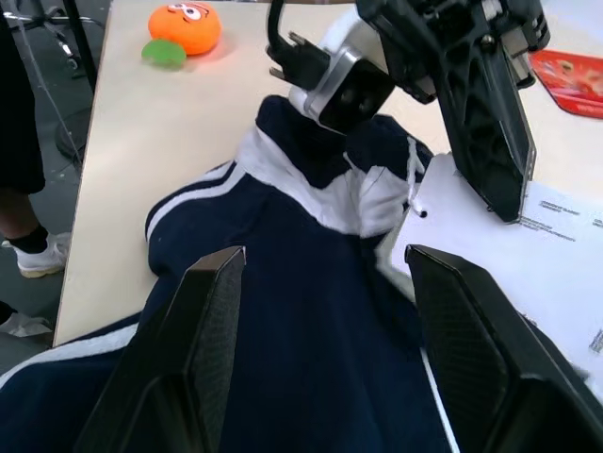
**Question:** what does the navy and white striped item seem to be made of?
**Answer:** soft fabric

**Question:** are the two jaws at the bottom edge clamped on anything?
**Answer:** no, they look open

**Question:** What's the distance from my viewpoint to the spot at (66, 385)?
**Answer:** 15.5 cm

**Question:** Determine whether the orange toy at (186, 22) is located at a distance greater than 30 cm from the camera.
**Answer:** yep

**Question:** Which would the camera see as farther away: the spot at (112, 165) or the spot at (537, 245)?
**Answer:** the spot at (112, 165)

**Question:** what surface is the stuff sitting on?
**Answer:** light beige tabletop

